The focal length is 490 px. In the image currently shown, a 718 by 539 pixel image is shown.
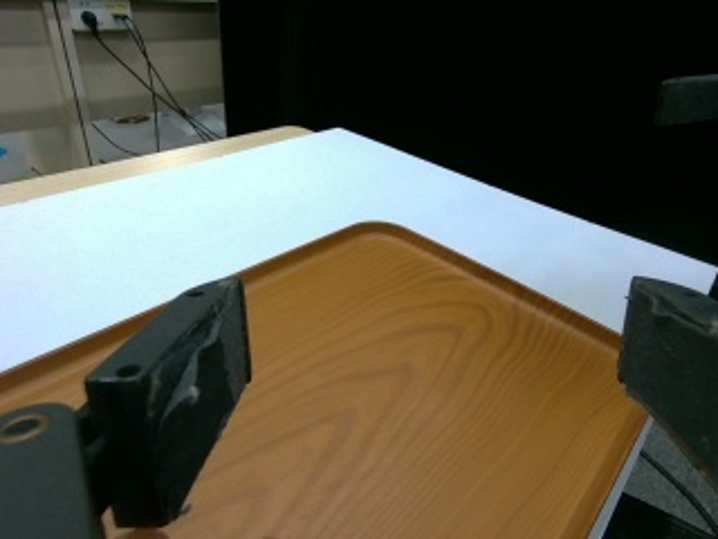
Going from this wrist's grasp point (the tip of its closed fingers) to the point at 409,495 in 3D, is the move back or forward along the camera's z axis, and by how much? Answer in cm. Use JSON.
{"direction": "forward", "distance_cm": 11.9}

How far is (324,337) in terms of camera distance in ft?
1.058

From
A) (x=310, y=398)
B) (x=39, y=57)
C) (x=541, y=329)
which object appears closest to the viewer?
(x=310, y=398)

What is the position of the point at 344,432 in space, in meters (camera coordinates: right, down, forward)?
(-0.007, 0.086, 0.260)

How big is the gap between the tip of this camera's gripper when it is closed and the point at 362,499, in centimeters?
15.5

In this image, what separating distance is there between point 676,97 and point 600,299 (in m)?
0.183

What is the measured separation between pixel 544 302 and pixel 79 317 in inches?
12.65

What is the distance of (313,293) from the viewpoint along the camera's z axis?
363 millimetres

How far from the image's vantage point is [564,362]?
318 mm

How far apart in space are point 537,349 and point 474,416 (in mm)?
83

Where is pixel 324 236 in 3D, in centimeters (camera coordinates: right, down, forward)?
(-2.8, -2.7, 41.4)

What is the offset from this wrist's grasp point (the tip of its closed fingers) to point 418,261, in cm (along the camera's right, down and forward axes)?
(3.2, -1.4, 29.9)

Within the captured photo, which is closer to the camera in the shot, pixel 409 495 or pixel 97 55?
pixel 409 495

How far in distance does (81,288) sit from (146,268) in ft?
0.146

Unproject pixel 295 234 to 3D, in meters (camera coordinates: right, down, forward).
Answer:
(-0.055, -0.031, 0.438)

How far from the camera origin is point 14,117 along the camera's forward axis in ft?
4.049

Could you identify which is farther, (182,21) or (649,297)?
(182,21)

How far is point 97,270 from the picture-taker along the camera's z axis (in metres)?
0.368

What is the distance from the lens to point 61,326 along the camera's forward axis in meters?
0.315

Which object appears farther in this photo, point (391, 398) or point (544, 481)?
point (391, 398)

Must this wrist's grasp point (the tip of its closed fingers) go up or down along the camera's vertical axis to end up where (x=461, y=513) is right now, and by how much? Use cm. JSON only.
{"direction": "down", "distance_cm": 10.7}

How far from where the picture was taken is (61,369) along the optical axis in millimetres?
284

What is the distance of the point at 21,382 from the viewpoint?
27.3 cm

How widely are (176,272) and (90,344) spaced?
0.300 ft

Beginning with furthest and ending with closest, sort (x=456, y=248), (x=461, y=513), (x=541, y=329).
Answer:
(x=456, y=248) > (x=541, y=329) > (x=461, y=513)

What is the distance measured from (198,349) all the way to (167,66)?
1.455m

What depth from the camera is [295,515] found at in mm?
220
